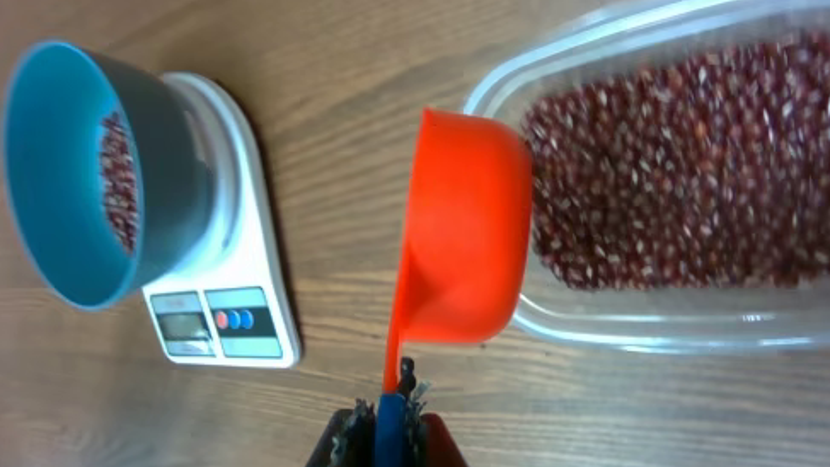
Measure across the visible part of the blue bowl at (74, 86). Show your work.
Physical span: about 16.0 cm
Edge pixels: (47, 43), (146, 283)
Apparent span = sqrt((146 - 47)^2 + (283 - 43)^2) = 260 px
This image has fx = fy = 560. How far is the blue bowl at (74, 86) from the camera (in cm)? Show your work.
Depth = focal length * physical span / apparent span = 560 * 16.0 / 260 = 34.5 cm
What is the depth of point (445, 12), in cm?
30.0
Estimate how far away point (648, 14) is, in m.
0.186
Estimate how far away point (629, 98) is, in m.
0.227
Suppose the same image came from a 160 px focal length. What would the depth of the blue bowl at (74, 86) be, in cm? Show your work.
Depth = focal length * physical span / apparent span = 160 * 16.0 / 260 = 9.8 cm
